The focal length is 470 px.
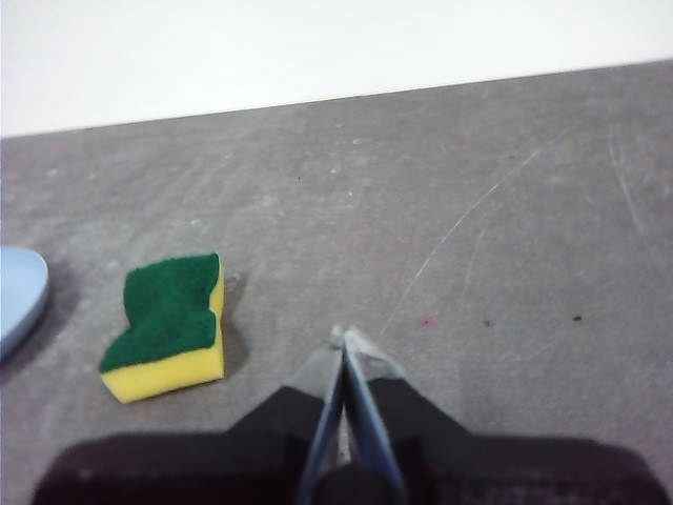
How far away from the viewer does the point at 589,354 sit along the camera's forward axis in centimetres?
26.7

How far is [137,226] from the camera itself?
48.4 centimetres

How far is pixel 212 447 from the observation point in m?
0.056

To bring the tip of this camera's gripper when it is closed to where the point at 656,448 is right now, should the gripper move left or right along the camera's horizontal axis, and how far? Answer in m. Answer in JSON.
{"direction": "right", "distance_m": 0.143}

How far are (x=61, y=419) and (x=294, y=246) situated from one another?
205 mm

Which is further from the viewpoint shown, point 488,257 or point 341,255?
point 341,255

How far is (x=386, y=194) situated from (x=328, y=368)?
0.371 m

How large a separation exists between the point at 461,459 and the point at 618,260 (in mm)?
325

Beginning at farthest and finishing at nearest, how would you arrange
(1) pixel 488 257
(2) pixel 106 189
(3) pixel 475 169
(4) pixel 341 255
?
(2) pixel 106 189
(3) pixel 475 169
(4) pixel 341 255
(1) pixel 488 257

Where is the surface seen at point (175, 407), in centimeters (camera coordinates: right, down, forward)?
(-9.9, 9.2, 27.9)

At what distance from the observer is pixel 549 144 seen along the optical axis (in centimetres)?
50.0

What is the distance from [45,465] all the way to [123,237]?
0.837ft

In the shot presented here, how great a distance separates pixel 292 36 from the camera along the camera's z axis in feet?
2.370

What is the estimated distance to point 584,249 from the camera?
1.125ft

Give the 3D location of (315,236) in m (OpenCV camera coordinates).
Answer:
(-0.026, -0.013, 0.418)

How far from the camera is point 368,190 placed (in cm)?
47.5

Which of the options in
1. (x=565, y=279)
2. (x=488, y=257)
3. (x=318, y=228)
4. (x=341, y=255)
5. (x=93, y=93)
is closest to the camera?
(x=565, y=279)

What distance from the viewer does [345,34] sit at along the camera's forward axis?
0.713 metres

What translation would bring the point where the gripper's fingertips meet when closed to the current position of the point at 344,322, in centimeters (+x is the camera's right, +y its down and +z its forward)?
(0.0, 2.2, 18.5)

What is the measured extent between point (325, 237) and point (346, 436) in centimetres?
26.0

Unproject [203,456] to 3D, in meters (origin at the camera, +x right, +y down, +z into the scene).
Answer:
(-0.016, 0.023, 0.054)

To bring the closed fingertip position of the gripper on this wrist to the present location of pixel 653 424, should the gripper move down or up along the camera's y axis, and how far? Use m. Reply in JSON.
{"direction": "down", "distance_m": 0.057}

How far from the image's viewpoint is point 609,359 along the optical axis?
262 mm

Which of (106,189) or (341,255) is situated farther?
(106,189)

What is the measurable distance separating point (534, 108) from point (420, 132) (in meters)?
0.147

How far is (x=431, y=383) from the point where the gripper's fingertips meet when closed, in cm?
14.9

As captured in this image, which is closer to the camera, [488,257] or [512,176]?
[488,257]
